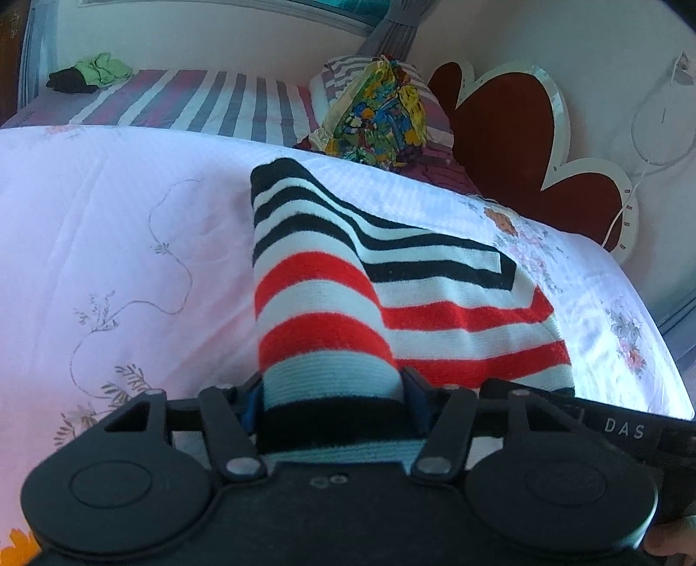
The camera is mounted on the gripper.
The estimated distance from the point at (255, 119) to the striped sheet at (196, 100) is 25.0cm.
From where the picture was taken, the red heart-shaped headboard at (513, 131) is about 99.0cm away.
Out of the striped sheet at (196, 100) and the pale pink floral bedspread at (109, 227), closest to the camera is the pale pink floral bedspread.
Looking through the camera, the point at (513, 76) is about 94.6cm away.
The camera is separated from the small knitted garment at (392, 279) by 19.7cm.
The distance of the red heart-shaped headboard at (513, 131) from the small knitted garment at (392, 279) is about 119.0cm.
